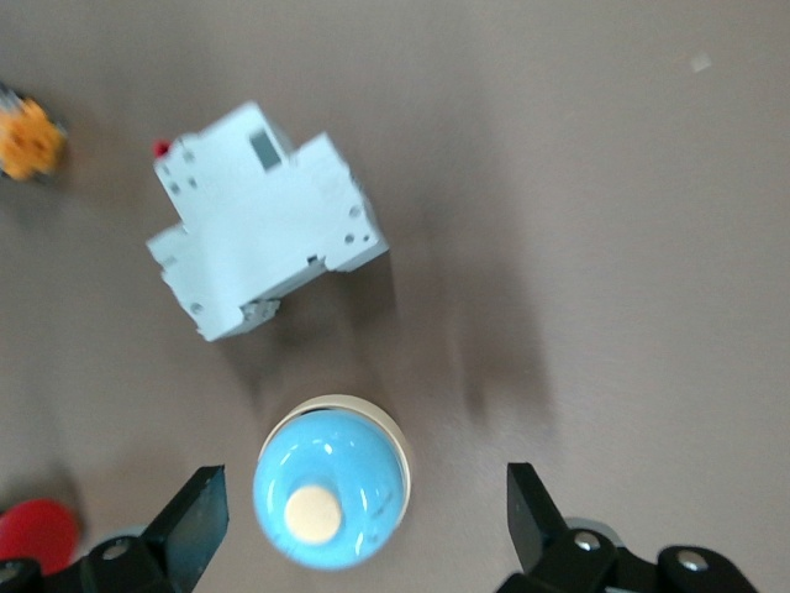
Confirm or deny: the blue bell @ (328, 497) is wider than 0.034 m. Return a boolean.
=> True
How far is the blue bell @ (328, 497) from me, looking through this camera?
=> 0.165 m.
